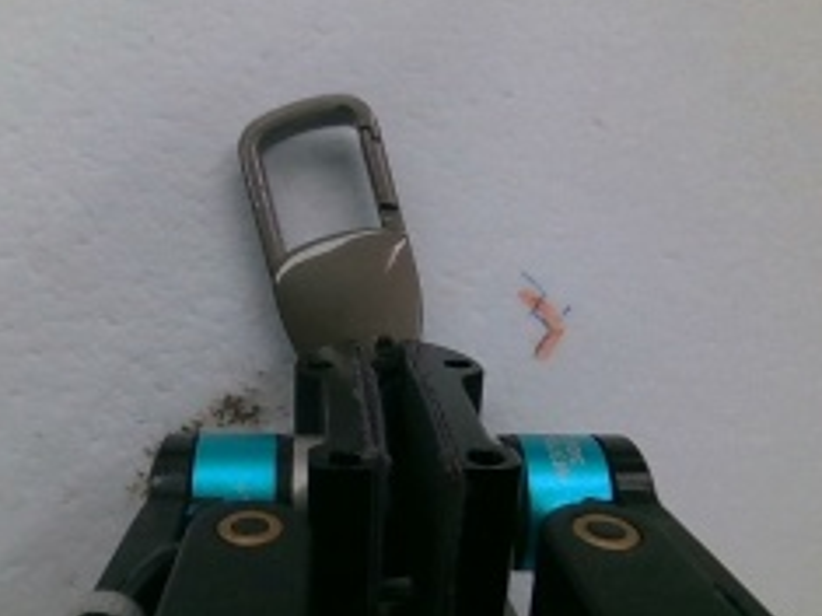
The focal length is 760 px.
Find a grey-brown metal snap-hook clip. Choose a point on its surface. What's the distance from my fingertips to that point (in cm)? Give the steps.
Where the fingertips would meet: at (373, 421), depth ≈ 11.4 cm
Grey-brown metal snap-hook clip: at (348, 285), depth ≈ 9.5 cm
Ahead = object depth - fingertip depth = 9.5 - 11.4 = -1.9 cm
Right of the fingertips ≈ -0.5 cm
Down from the fingertips ≈ -1.8 cm
Distance = sqrt(ahead^2 + right^2 + down^2) = sqrt((-1.9)^2 + (-0.5)^2 + (-1.8)^2) = 2.7 cm
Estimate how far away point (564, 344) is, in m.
0.120
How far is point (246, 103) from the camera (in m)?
0.124
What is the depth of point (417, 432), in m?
0.084
